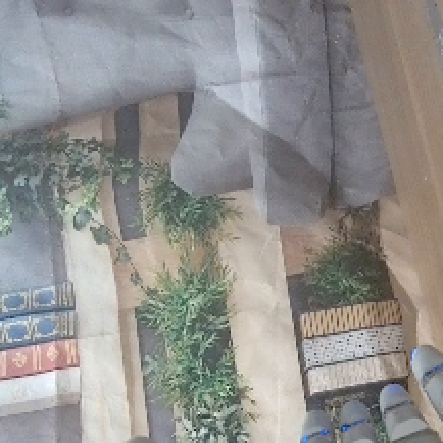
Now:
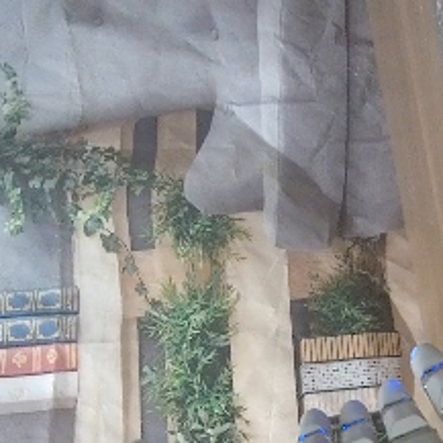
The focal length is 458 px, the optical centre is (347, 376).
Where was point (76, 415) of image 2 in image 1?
[81, 410]
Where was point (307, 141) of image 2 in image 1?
[291, 115]
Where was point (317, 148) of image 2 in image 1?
[301, 120]
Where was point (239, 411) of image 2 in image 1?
[245, 391]
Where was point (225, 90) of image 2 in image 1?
[204, 71]
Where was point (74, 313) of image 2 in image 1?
[71, 308]
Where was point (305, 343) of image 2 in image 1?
[305, 318]
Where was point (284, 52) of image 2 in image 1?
[261, 25]
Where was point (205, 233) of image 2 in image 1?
[195, 216]
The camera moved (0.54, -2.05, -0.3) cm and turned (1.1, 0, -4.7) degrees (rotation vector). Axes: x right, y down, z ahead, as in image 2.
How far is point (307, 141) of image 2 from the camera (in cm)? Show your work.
Same point in image 1: (291, 115)
Lens distortion: small, but non-square pixels can throw off triangulation
Depth by eye ~ 59.6 cm
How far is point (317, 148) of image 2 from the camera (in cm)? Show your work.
Same point in image 1: (301, 120)
Lens distortion: small, but non-square pixels can throw off triangulation
Depth by eye ~ 59.6 cm
